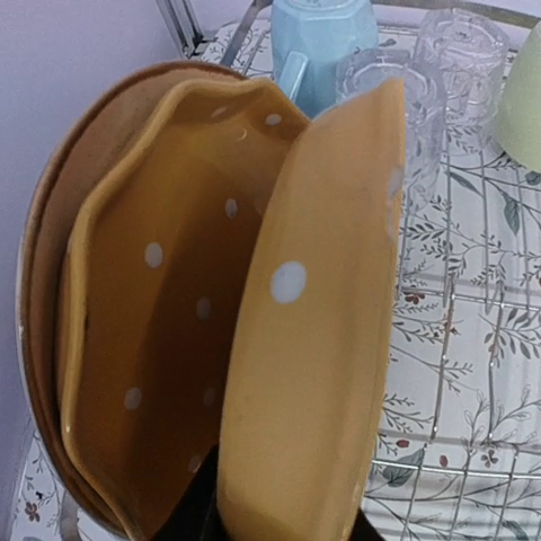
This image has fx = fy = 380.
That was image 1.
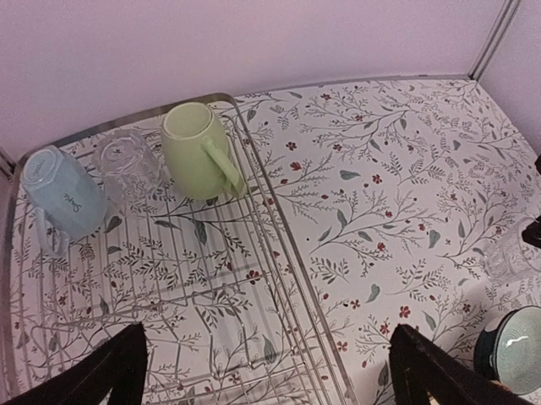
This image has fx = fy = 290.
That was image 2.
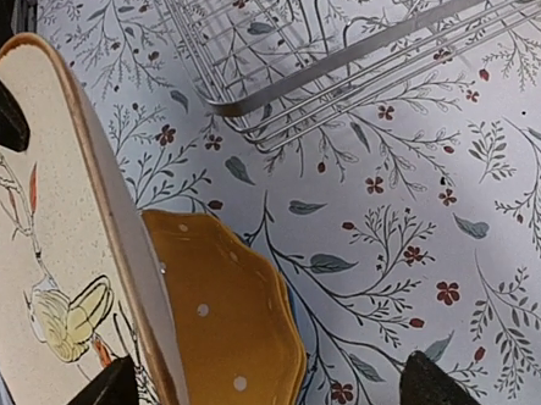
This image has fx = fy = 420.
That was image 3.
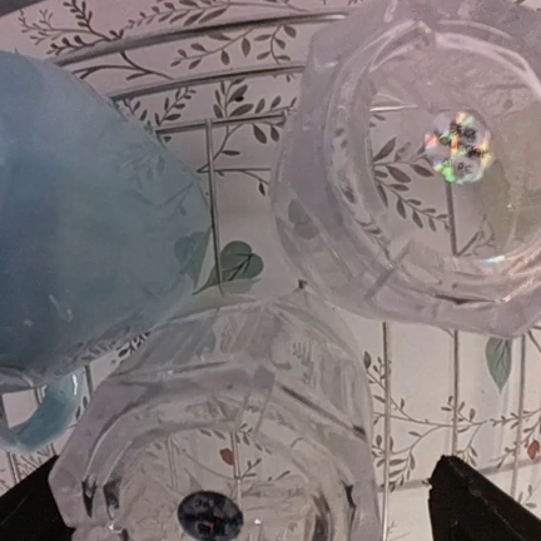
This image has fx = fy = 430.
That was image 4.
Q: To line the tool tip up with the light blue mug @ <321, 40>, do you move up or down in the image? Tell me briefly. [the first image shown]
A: Up, in the camera frame.
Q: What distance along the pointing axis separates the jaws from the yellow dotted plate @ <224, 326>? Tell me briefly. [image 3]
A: Something like 0.102 meters.
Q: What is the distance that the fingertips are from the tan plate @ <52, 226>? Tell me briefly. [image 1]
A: 0.079 meters.
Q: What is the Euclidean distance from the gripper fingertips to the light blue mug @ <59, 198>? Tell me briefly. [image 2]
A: 0.283 meters from the fingertips.
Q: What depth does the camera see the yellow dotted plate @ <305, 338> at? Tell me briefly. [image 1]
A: 0.065 meters.
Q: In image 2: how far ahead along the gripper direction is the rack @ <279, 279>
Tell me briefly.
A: Close to 0.201 meters.
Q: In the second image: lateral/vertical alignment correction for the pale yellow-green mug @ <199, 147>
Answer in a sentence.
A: Adjust 0.071 meters to the left and 0.011 meters up.
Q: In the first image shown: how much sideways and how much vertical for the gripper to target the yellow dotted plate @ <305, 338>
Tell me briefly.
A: Roughly 0.006 meters to the right and 0.047 meters up.
